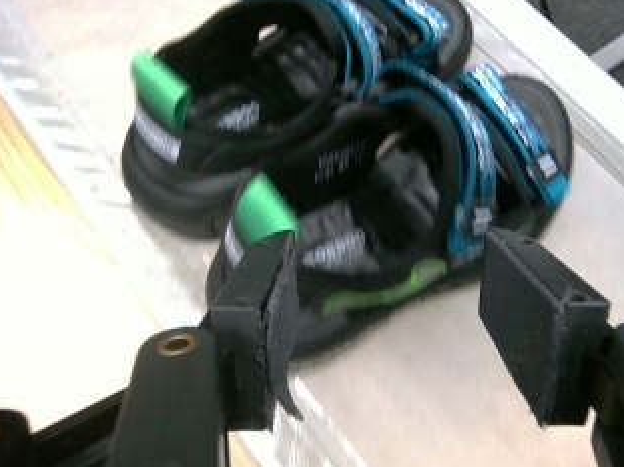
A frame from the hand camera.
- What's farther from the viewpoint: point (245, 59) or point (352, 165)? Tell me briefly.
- Point (245, 59), I'd say.
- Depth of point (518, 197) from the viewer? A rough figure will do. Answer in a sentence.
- Its depth is about 183 millimeters.
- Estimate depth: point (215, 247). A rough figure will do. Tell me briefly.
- About 213 millimeters from the camera.
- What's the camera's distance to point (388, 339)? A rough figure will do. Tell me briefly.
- Roughly 199 millimeters.
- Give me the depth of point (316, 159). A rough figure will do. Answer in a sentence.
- I'd estimate 177 millimeters.
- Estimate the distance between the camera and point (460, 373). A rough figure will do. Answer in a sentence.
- I'd estimate 192 millimeters.
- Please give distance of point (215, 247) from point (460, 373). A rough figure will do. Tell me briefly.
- 128 millimeters or so.
